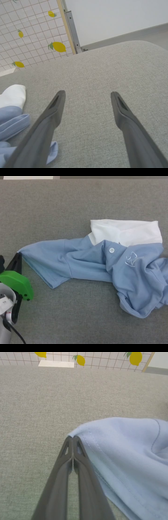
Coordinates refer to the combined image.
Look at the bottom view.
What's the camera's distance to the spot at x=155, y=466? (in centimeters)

12.0 cm or so.

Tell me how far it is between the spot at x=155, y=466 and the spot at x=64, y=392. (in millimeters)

Somewhere around 179 mm.

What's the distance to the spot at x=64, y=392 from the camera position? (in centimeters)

Estimated at 20.9 cm.

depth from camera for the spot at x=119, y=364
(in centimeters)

Depth: 72.9 cm.

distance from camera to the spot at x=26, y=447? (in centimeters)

Close to 14.3 cm.

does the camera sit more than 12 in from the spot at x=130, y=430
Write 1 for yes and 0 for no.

0

